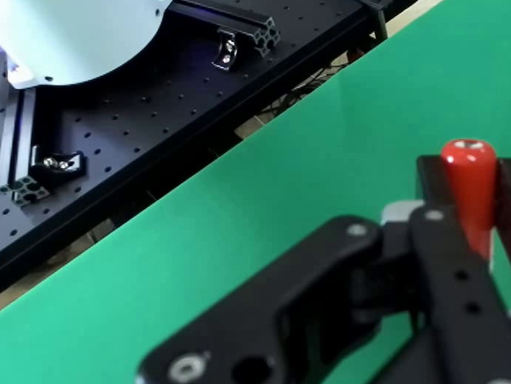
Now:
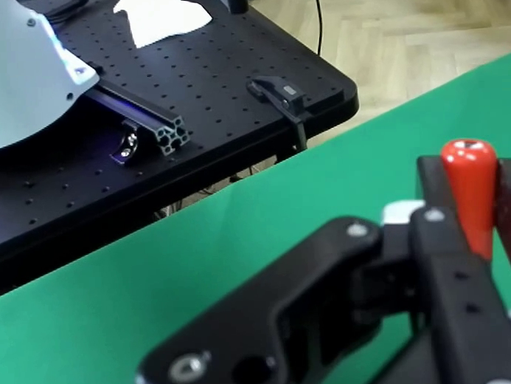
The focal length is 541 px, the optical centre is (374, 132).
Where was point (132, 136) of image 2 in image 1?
[229, 43]
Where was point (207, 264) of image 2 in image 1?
[340, 145]
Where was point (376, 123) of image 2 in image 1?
[455, 0]
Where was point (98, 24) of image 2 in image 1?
out of view
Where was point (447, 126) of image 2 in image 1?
out of view
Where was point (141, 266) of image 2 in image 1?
[281, 154]
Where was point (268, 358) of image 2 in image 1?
on the gripper
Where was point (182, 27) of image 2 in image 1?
out of view
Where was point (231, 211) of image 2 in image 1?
[344, 98]
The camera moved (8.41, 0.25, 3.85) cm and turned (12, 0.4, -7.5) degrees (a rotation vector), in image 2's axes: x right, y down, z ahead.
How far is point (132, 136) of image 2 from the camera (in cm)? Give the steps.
Same point in image 1: (229, 43)
Lens distortion: small
Corrected for the turn = (229, 43) rotated by (-12, -0.4, 7.5) degrees = (233, 139)
Shift in x = 233 - 132 = 101 px
Pixels from centre = 233 - 374 = -141 px
Depth = (focal length * move right - pixels from centre * move ahead) / shift = (541 * 8.41 - (-141) * 3.85) / 101 = (4549.81 - (-542.85)) / 101 = 5092.66 / 101 = 50.4 cm
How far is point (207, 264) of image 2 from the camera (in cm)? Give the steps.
Same point in image 1: (340, 145)
Lens distortion: small
Corrected for the turn = (340, 145) rotated by (-12, -0.4, 7.5) degrees = (326, 255)
Shift in x = 326 - 207 = 119 px
Pixels from centre = 326 - 374 = -48 px
Depth = (focal length * move right - pixels from centre * move ahead) / shift = (541 * 8.41 - (-48) * 3.85) / 119 = (4549.81 - (-184.8)) / 119 = 4734.61 / 119 = 39.8 cm
